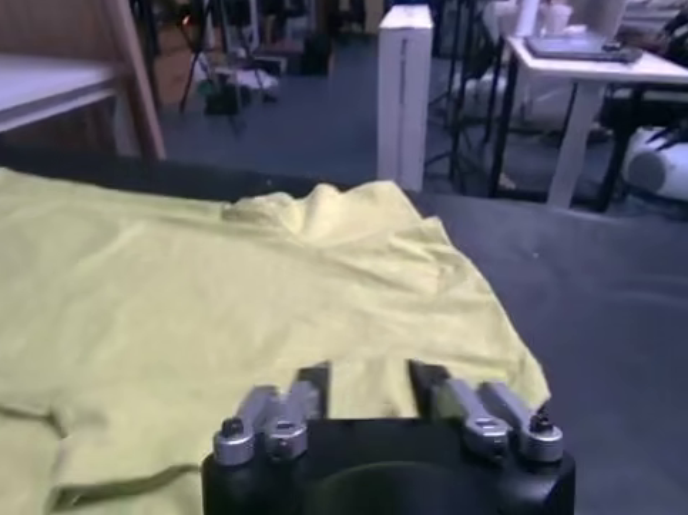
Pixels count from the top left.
quick q: point (519, 188) under 1 m from the cam? Write 1 for yes and 0 for no.
Answer:
0
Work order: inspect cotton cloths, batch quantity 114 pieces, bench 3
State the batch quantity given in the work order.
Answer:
114 pieces
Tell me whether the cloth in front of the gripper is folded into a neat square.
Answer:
No, the cloth is spread out loosely with wrinkles.
Is point (211, 44) more in the foreground than point (365, 161)? Write 1 for yes and 0 for no.
Answer:
0
How far does the spot at pixel (204, 293) lie from the point of view of this shot?
Answer:
approx. 0.36 m
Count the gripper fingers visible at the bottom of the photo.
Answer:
There are two gripper fingers.
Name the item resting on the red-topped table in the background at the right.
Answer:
The tabletop is white, not red; a laptop-like device rests on it.
